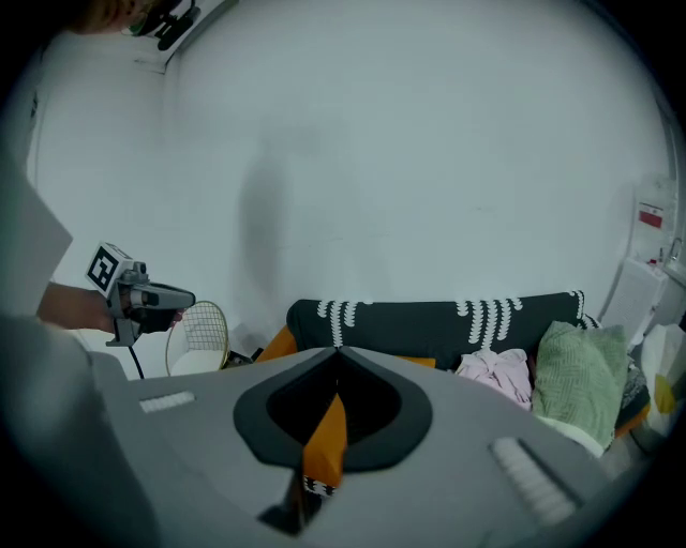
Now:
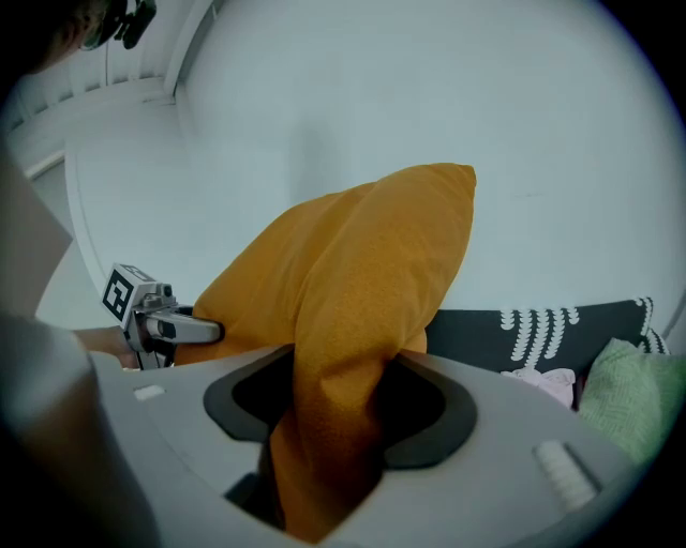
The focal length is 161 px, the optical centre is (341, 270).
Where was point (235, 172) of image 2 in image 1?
[216, 160]
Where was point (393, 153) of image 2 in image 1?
[378, 170]
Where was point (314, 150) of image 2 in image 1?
[308, 154]
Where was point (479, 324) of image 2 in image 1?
[439, 313]
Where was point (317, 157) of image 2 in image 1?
[309, 161]
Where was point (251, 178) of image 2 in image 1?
[233, 168]
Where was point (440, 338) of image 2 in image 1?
[405, 332]
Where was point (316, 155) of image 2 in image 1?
[309, 159]
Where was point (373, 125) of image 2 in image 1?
[366, 144]
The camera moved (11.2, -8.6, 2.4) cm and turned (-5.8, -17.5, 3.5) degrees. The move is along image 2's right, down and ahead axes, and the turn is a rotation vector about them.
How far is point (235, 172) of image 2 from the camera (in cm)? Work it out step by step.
In image 1: (216, 160)
Lens distortion: too large to triangulate
Depth by eye ≈ 80.2 cm
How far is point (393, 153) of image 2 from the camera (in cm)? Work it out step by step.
In image 1: (378, 170)
Lens distortion: too large to triangulate
Depth by eye ≈ 43.4 cm
